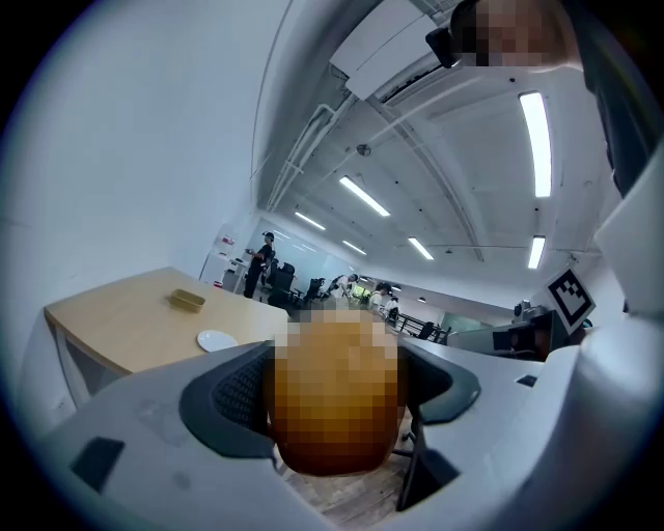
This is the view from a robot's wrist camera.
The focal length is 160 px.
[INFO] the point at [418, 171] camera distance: 7.6 ft
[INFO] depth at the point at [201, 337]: 1.4 ft
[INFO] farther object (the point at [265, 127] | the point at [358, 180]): the point at [358, 180]
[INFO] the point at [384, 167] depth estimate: 8.6 ft
